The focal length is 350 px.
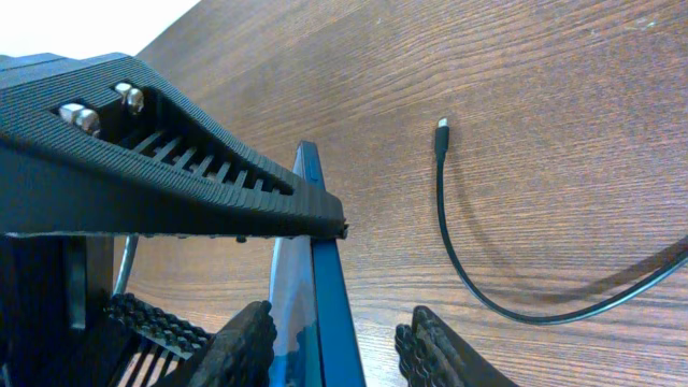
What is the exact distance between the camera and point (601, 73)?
0.668 feet

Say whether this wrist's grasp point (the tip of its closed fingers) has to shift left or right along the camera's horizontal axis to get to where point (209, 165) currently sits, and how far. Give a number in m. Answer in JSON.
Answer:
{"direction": "left", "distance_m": 0.035}

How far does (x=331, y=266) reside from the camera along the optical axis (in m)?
0.087

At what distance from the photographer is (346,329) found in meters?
0.073

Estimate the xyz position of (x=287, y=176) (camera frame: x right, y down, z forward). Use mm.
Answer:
(-15, -4, 96)

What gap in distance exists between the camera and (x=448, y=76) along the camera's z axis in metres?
0.261

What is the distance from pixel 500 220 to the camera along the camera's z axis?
0.228 metres

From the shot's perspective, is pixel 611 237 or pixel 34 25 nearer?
pixel 611 237

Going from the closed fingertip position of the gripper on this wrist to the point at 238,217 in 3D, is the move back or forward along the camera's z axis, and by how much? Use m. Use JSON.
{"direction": "back", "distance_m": 0.018}

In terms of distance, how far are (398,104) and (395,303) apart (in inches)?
6.22

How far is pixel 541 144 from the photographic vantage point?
21.8cm

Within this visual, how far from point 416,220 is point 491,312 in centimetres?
8.0

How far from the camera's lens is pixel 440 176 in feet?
0.811

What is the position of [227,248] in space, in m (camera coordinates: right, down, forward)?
(-0.131, 0.065, 0.401)

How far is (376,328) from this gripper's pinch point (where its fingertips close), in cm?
19.5

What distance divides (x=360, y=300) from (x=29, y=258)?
22.6 centimetres

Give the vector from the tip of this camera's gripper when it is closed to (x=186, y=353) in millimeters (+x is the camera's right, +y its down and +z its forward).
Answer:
(-60, 28, 41)

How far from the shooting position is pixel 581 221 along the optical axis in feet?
0.661

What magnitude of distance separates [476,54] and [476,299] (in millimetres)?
172

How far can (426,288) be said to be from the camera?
253 millimetres

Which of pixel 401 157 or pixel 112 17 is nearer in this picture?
pixel 401 157

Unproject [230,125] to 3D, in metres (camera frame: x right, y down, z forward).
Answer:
(-0.134, -0.082, 0.424)

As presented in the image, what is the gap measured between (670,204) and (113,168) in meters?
0.242

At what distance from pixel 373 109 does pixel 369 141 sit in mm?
28

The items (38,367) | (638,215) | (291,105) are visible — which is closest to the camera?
(38,367)

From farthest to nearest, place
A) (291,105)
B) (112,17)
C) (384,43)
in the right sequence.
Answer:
(112,17) > (291,105) > (384,43)

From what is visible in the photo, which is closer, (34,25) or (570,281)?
(570,281)
